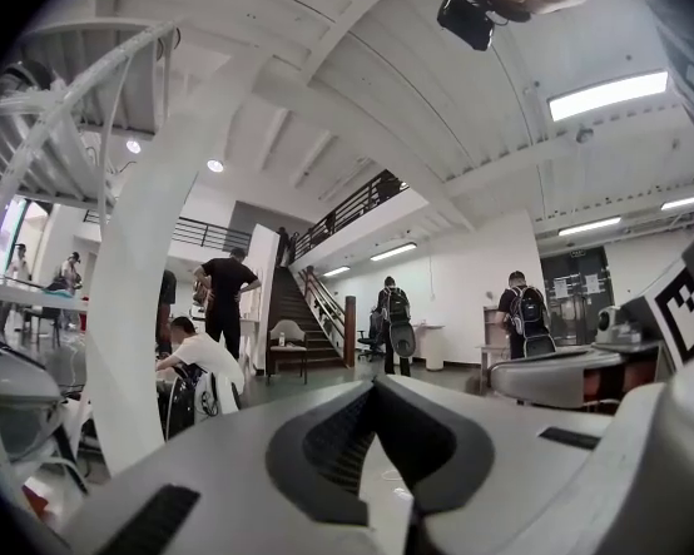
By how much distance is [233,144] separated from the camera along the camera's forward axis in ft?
14.094

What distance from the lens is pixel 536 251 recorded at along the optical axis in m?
1.871

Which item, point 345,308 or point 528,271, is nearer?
point 528,271

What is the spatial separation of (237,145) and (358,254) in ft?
14.997

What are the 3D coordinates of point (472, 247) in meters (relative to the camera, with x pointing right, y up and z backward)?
(2.026, 0.513, -2.671)

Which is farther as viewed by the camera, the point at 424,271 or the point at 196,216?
the point at 196,216

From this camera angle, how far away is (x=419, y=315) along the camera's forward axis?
328.3cm

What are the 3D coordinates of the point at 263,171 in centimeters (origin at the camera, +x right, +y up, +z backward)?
(-272.7, 343.1, -552.4)

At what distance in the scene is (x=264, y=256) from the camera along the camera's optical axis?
2.684 meters

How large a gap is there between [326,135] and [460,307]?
4894 millimetres

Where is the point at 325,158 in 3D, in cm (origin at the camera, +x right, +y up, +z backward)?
(-67.9, 340.5, -497.1)

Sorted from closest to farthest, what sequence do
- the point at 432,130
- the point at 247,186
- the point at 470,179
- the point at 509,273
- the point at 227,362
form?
1. the point at 227,362
2. the point at 432,130
3. the point at 470,179
4. the point at 509,273
5. the point at 247,186

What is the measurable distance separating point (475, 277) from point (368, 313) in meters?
2.417

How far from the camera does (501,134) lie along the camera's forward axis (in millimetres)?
1196

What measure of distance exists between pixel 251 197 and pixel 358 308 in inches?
191.06

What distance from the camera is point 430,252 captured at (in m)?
3.308

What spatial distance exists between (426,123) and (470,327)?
2752 millimetres

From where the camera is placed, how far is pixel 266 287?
8.000ft

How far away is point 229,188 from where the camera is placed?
5.225m

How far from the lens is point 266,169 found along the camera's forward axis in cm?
549.6

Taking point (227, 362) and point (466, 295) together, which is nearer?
point (227, 362)

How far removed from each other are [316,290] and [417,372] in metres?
2.741

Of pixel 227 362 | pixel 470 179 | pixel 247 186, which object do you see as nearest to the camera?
pixel 227 362
